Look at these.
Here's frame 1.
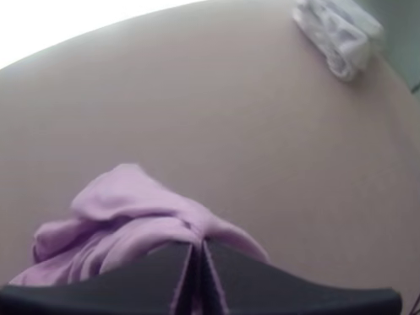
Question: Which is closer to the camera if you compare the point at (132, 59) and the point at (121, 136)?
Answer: The point at (121, 136).

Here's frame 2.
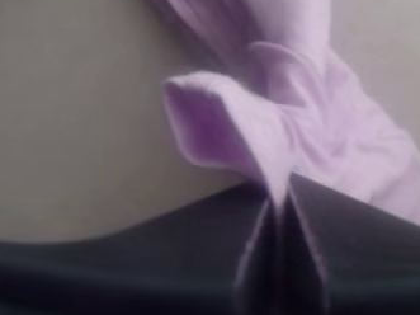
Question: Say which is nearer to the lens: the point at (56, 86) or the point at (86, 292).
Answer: The point at (86, 292).

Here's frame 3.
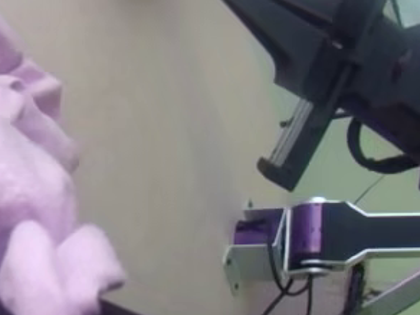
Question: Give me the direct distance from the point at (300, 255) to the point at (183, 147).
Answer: 18.2 cm.

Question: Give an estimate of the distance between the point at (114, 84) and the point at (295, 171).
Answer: 18.0 cm.

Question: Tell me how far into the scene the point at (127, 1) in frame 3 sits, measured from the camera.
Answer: 42.3 cm.

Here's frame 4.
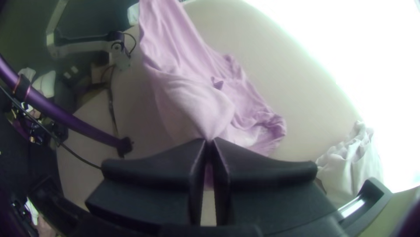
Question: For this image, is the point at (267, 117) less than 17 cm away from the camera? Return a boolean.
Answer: False

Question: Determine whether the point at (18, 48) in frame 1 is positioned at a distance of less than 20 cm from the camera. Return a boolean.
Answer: False

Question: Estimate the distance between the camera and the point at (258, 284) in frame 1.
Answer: 5.6 cm.

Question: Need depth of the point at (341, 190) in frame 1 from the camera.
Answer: 45.1 cm.

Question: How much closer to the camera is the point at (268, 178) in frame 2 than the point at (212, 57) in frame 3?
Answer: 48.6 cm.

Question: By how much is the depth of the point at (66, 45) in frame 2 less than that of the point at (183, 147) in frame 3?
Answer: 16.7 cm.

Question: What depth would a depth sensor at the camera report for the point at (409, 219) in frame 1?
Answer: 47.4 cm.

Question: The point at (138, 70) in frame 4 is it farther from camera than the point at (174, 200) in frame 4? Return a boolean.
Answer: True

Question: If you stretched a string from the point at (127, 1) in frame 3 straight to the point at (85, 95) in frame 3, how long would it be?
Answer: 11.9 cm.

